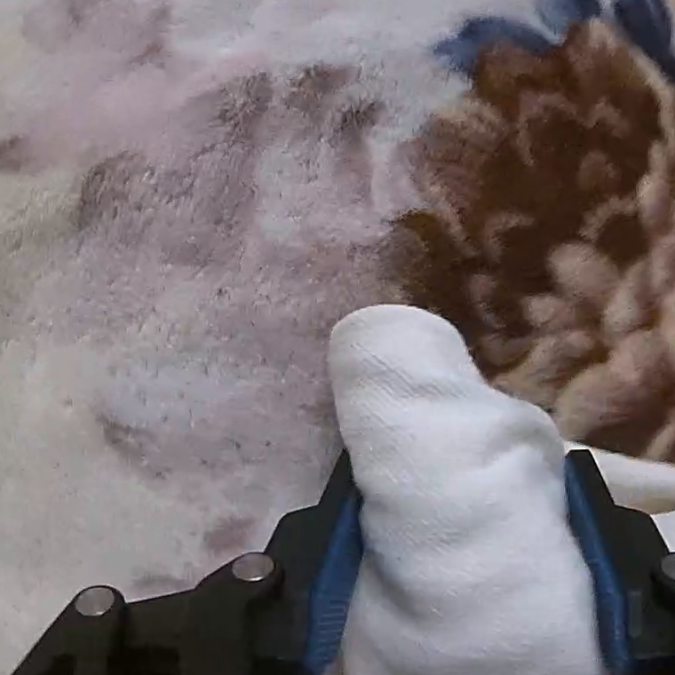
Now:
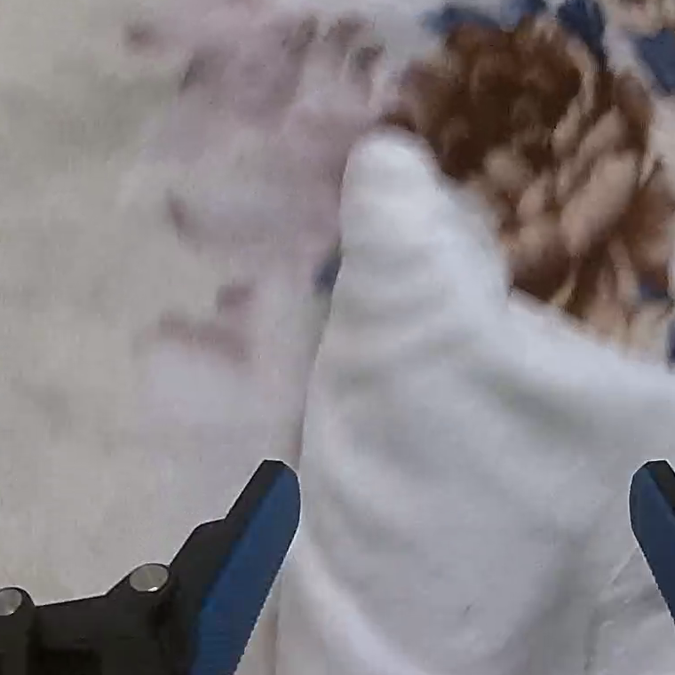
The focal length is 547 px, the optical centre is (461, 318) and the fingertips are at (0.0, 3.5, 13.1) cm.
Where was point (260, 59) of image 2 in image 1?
[189, 157]
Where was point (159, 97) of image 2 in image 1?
[48, 244]
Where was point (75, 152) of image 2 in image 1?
out of view
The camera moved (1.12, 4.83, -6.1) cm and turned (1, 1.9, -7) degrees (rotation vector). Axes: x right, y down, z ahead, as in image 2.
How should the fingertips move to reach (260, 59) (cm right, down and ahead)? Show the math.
Match in image 1: (189, 157)
Lens distortion: too large to triangulate
Depth by eye ~ 16.4 cm
Right of the camera ~ -6.9 cm
Down from the camera ~ -8.9 cm
From the fingertips = (right, down, depth) - fingertips = (-6.9, -8.9, 16.4) - (0.0, 3.5, 13.1) = (-6.9, -12.4, 3.3) cm
Would closing now pinch that exact spot? no
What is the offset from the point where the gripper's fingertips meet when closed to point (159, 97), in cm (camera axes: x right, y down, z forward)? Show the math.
Match in image 1: (48, 244)
Lens distortion: noticeable, but triangulation still works here
Without the rotation = (48, 244) rotated by (-1, -1.9, 7) degrees = (32, 200)
Shift in x = 32 - 159 = -127 px
Pixels from centre = 32 - 461 = -429 px
Depth = (focal length * move right - pixels from centre * move ahead) / shift = (547 * 1.12 - (-429) * (-6.1)) / (-127) = (612.64 - 2616.9) / (-127) = -2004.26 / (-127) = 15.8 cm
Right of the camera ~ -10.6 cm
Down from the camera ~ -7.7 cm
From the fingertips = (right, down, depth) - fingertips = (-10.6, -7.7, 15.8) - (0.0, 3.5, 13.1) = (-10.6, -11.2, 2.7) cm
Would closing now pinch that exact spot? no
